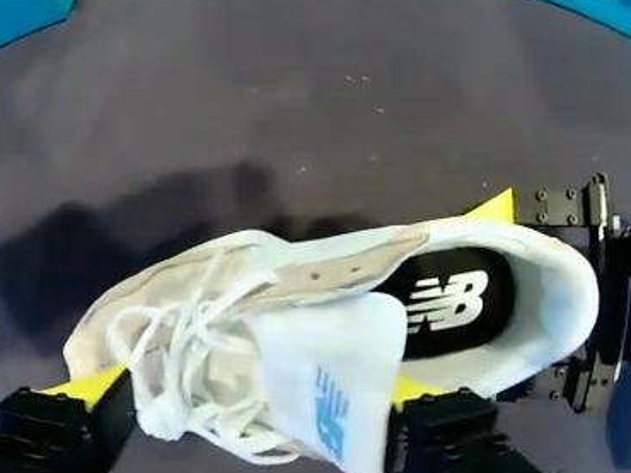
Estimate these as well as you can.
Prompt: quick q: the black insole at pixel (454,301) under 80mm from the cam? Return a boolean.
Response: false

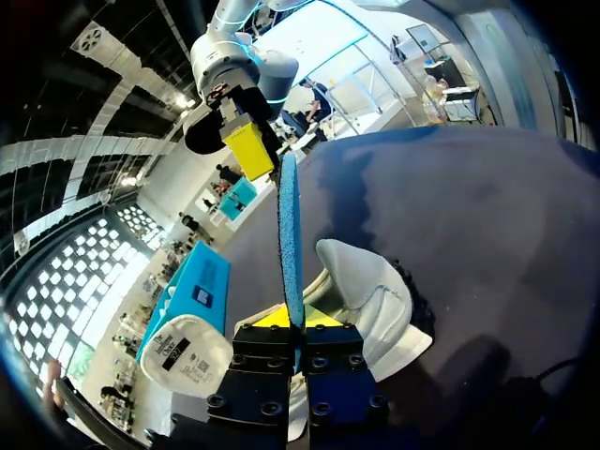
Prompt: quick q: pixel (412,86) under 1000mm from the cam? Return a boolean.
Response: false

